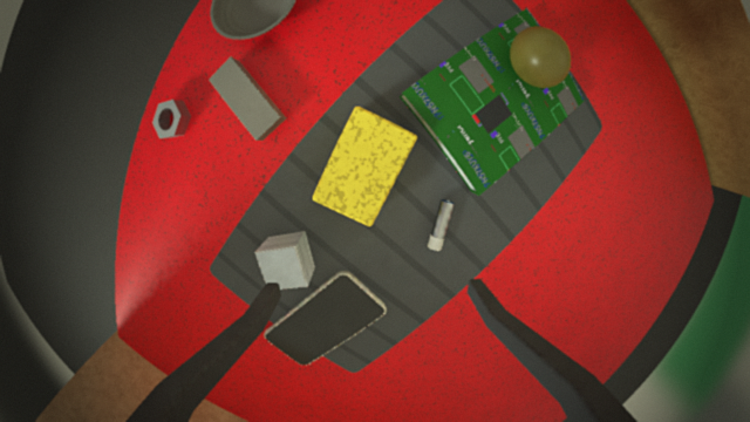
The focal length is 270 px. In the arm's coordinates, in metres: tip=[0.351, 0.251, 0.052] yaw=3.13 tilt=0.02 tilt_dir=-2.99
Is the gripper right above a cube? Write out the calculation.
Cube: pixel (286, 260)
Spot straight below the gripper: (370, 216)
Gap right in the picture ≈ -0.078 m
Gap up in the picture ≈ -0.028 m
Picture right, in the arm's axes = (cos(yaw), sin(yaw)) = (cos(3.13), sin(3.13)) = (-1.000, 0.012)
Picture up, in the arm's axes = (-sin(yaw), cos(yaw)) = (-0.012, -1.000)
Move = gap right * picture right + gap up * picture up = -0.078 * (-1.000, 0.012) + (-0.028) * (-0.012, -1.000) = (0.078, 0.027) m
Target = tip + move = (0.351, 0.251) + (0.078, 0.027) = (0.429, 0.278) m
Distance to move = sqrt(0.078^2 + 0.027^2) = 0.083 m
Lined up (within 0.02 m)? 0.083 >= 0.02, so no
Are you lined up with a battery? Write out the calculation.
Battery: pixel (441, 224)
Spot straight below the gripper: (370, 216)
Gap right in the picture ≈ 0.068 m
Gap up in the picture ≈ -0.005 m
Picture right, in the arm's axes = (cos(yaw), sin(yaw)) = (cos(3.13), sin(3.13)) = (-1.000, 0.012)
Picture up, in the arm's axes = (-sin(yaw), cos(yaw)) = (-0.012, -1.000)
Move = gap right * picture right + gap up * picture up = 0.068 * (-1.000, 0.012) + (-0.005) * (-0.012, -1.000) = (-0.068, 0.006) m
Target = tip + move = (0.351, 0.251) + (-0.068, 0.006) = (0.283, 0.257) m
Distance to move = sqrt((-0.068)^2 + 0.006^2) = 0.068 m
Lined up (within 0.02 m)? 0.068 >= 0.02, so no
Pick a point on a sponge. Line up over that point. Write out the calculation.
Sponge: pixel (363, 165)
Spot straight below the gripper: (370, 216)
Gap right in the picture ≈ -0.005 m
Gap up in the picture ≈ 0.055 m
Picture right, in the arm's axes = (cos(yaw), sin(yaw)) = (cos(3.13), sin(3.13)) = (-1.000, 0.012)
Picture up, in the arm's axes = (-sin(yaw), cos(yaw)) = (-0.012, -1.000)
Move = gap right * picture right + gap up * picture up = -0.005 * (-1.000, 0.012) + 0.055 * (-0.012, -1.000) = (0.004, -0.055) m
Target = tip + move = (0.351, 0.251) + (0.004, -0.055) = (0.355, 0.196) m
Distance to move = sqrt(0.004^2 + (-0.055)^2) = 0.055 m
Already lined up (within 0.02 m)? 0.055 >= 0.02, so no
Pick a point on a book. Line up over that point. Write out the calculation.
Book: pixel (489, 107)
Spot straight below the gripper: (370, 216)
Gap right in the picture ≈ 0.109 m
Gap up in the picture ≈ 0.108 m
Picture right, in the arm's axes = (cos(yaw), sin(yaw)) = (cos(3.13), sin(3.13)) = (-1.000, 0.012)
Picture up, in the arm's axes = (-sin(yaw), cos(yaw)) = (-0.012, -1.000)
Move = gap right * picture right + gap up * picture up = 0.109 * (-1.000, 0.012) + 0.108 * (-0.012, -1.000) = (-0.110, -0.107) m
Target = tip + move = (0.351, 0.251) + (-0.110, -0.107) = (0.241, 0.144) m
Distance to move = sqrt((-0.110)^2 + (-0.107)^2) = 0.153 m
Already lined up (within 0.02 m)? 0.153 >= 0.02, so no
